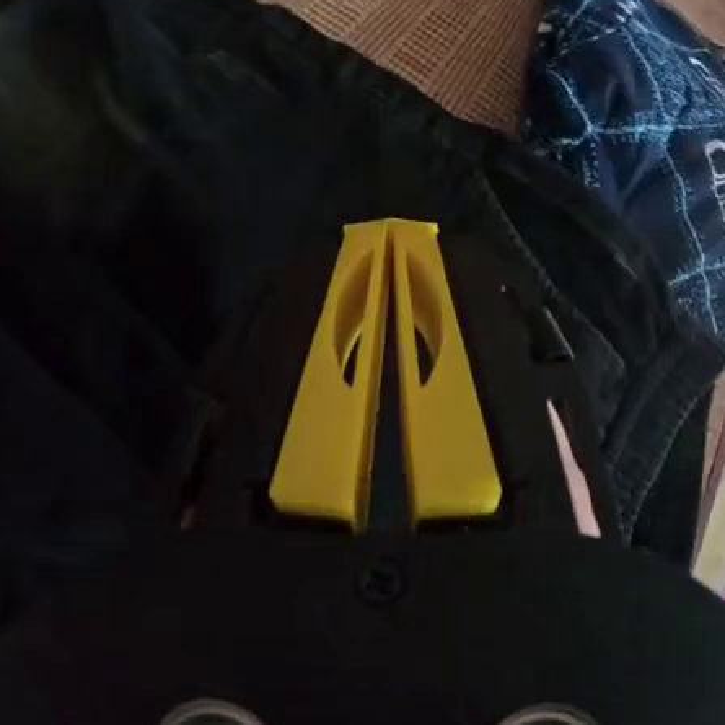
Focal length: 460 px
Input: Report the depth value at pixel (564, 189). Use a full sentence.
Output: Looking through the camera, pixel (564, 189) is about 29.1 centimeters away.
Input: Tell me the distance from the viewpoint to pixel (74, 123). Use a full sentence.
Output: The z-distance from the camera to pixel (74, 123) is 22.5 centimeters.
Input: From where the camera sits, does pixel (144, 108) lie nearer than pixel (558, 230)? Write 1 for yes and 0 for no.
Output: 1
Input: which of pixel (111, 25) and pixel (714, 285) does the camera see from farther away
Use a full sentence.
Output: Comparing how far pixel (111, 25) and pixel (714, 285) are from the camera, the farther is pixel (714, 285).
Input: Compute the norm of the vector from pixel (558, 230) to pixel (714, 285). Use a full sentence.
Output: A string stretched from pixel (558, 230) to pixel (714, 285) would measure 18.2 centimeters.
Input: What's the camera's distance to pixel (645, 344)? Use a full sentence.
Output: The distance between the lens and pixel (645, 344) is 30.1 centimeters.
